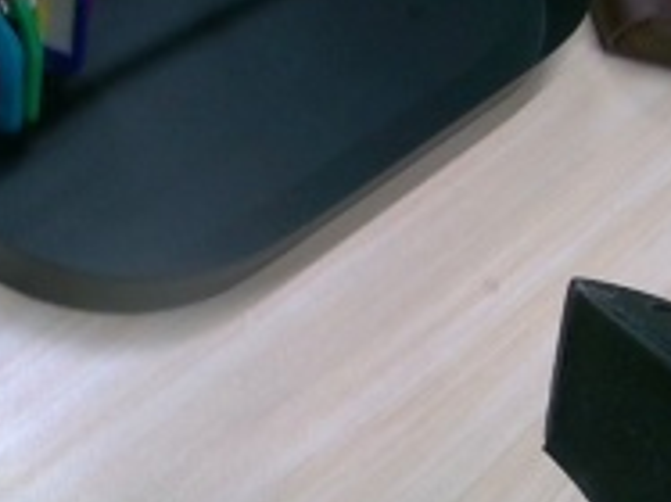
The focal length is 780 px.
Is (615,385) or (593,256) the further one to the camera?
(593,256)

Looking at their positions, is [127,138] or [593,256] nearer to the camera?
[127,138]

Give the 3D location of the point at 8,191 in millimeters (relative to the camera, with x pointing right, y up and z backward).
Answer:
(-102, 19, -231)

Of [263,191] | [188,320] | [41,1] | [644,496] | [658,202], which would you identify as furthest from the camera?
[658,202]

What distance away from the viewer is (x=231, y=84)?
282mm

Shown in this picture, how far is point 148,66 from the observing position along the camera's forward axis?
0.890 ft

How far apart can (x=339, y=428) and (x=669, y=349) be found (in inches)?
6.61

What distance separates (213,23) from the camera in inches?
11.43

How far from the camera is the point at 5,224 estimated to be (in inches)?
8.92

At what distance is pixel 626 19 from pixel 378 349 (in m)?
0.19

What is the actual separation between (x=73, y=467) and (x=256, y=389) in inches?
2.38

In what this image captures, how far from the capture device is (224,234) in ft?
0.84

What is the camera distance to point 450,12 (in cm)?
34.1

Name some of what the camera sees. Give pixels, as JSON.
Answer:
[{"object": "black oval tray", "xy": [392, 152]}]

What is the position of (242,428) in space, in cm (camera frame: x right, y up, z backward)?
(-2.8, -5.3, -23.1)

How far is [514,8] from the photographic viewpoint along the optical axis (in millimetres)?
358

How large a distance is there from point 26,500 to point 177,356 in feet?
0.20

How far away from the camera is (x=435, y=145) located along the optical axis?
0.28 metres
